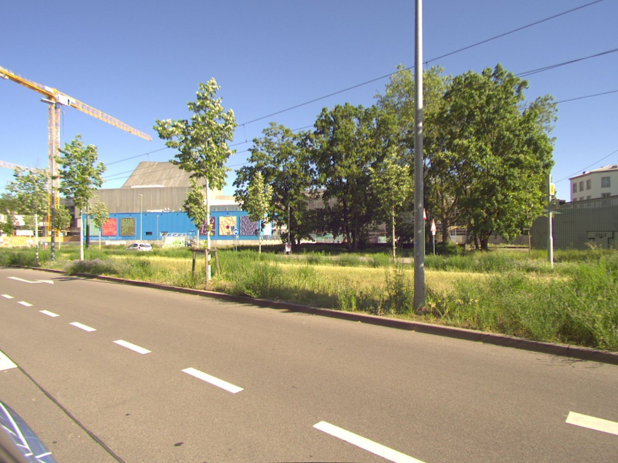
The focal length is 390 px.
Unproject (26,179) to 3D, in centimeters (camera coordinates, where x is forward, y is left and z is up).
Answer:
(2309, 1666, 297)

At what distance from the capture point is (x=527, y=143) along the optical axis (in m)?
32.8

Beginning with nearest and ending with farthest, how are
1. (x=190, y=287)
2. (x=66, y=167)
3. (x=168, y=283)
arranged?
(x=190, y=287) < (x=168, y=283) < (x=66, y=167)

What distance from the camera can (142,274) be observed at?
13.5m

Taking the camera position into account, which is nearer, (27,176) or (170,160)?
(170,160)

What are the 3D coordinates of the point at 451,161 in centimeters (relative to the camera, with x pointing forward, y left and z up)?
(3183, -1192, 570)

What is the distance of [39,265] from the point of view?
68.5 ft

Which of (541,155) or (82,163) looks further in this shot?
(541,155)

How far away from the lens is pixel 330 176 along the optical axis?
125ft

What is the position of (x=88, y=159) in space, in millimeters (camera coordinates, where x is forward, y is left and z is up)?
(18287, 10311, 3274)

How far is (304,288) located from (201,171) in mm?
5038

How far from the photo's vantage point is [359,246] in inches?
1738

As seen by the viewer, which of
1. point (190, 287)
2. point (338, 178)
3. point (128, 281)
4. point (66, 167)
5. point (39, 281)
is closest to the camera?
point (190, 287)

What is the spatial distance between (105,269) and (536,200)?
27.7 m

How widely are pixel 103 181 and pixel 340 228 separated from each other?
28.0 meters

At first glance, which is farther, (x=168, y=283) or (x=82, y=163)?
(x=82, y=163)

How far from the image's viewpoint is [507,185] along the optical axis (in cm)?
3088

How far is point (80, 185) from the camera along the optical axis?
17693mm

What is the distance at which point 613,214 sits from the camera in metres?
30.4

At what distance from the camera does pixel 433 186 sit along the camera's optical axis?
46430mm

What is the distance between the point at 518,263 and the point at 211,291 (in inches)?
439

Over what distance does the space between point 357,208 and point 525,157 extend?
15.3 metres

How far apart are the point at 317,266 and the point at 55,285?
36.8ft
